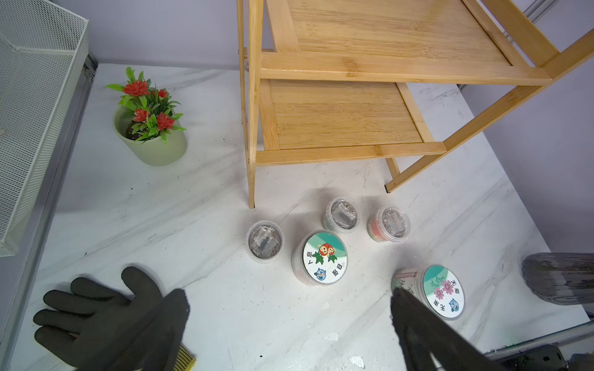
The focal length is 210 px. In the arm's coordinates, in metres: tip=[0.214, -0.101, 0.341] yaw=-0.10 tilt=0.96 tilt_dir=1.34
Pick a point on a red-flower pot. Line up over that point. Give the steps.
Red-flower pot: at (151, 129)
Where the gripper would land: (259, 299)
Gap right in the image ≈ -0.201 m
Gap up in the image ≈ 0.238 m
Image right, in the arm's axes = (cos(yaw), sin(yaw)) = (cos(-0.10), sin(-0.10)) = (0.995, -0.100)
Image up, in the arm's axes = (-sin(yaw), cos(yaw)) = (0.100, 0.995)
Move = gap right · image right + gap up · image up = -0.201 · (0.995, -0.100) + 0.238 · (0.100, 0.995) = (-0.176, 0.257) m
Goal = tip + move = (0.214, -0.101) + (-0.176, 0.257) = (0.038, 0.156) m
Distance to move = √((-0.176)² + 0.257²) = 0.311 m
Lined up before moving (within 0.02 m)? 0.311 ≥ 0.02, so no
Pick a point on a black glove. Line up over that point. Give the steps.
Black glove: at (106, 321)
Where the gripper would land: (259, 299)
Gap right in the image ≈ -0.228 m
Gap up in the image ≈ -0.026 m
Image right, in the arm's axes = (cos(yaw), sin(yaw)) = (cos(-0.10), sin(-0.10)) = (0.995, -0.100)
Image up, in the arm's axes = (-sin(yaw), cos(yaw)) = (0.100, 0.995)
Move = gap right · image right + gap up · image up = -0.228 · (0.995, -0.100) + (-0.026) · (0.100, 0.995) = (-0.229, -0.003) m
Goal = tip + move = (0.214, -0.101) + (-0.229, -0.003) = (-0.015, -0.104) m
Distance to move = √((-0.229)² + (-0.003)²) = 0.229 m
Lined up before moving (within 0.02 m)? 0.229 ≥ 0.02, so no
